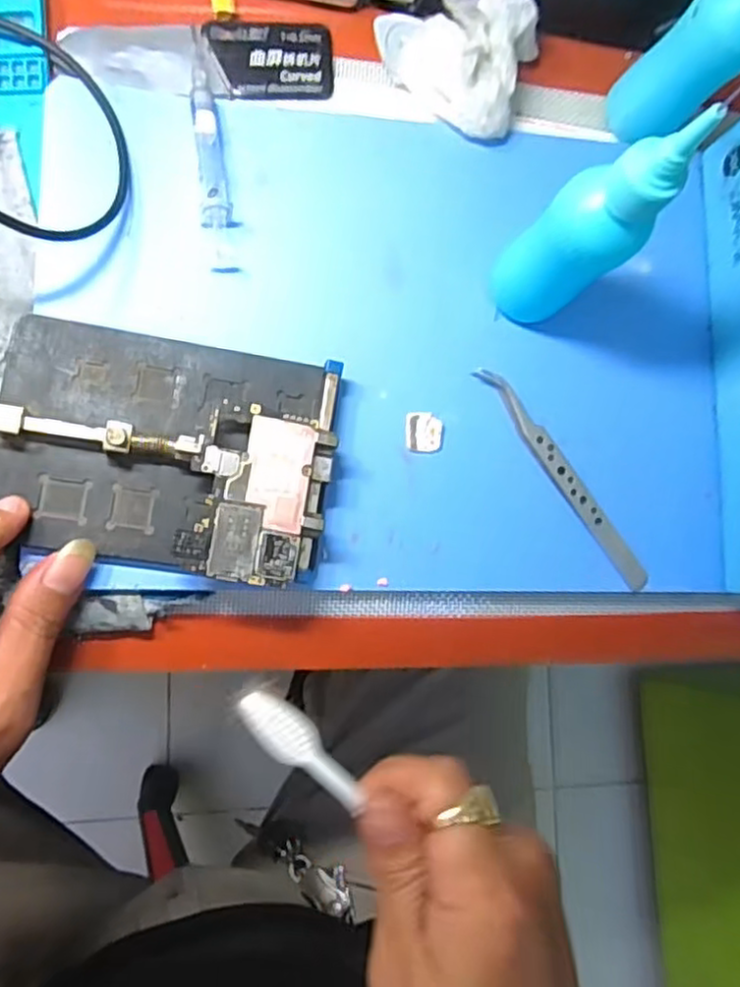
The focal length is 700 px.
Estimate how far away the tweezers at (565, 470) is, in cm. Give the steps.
Opposite edges: (483, 368), (644, 587)
Physical size across the line of sight ≈ 11.8 cm
Apparent size = sqrt((644 - 483)^2 + (587 - 368)^2) = 272 px
Depth = focal length * physical size / apparent size = 700 * 11.8 / 272 = 30.4 cm
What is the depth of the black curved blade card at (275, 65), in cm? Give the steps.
Opposite edges: (209, 59), (333, 59)
Physical size across the line of sight ≈ 5.5 cm
Apparent size = 333 - 209 = 124 px
Depth = focal length * physical size / apparent size = 700 * 5.5 / 124 = 31.0 cm
